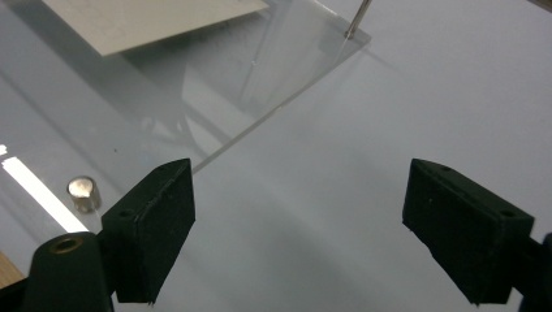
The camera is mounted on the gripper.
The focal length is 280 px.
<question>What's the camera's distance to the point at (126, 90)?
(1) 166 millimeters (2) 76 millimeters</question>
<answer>1</answer>
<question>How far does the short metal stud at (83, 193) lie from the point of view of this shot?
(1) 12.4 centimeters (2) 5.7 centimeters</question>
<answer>1</answer>
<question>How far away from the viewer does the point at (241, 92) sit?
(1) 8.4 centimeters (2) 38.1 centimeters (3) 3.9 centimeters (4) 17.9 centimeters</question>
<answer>4</answer>
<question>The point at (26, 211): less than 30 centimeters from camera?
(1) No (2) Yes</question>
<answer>2</answer>
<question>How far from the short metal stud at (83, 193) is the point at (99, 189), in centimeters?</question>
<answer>1.1 centimeters</answer>
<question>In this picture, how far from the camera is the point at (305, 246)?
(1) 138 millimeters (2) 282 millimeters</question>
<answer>1</answer>
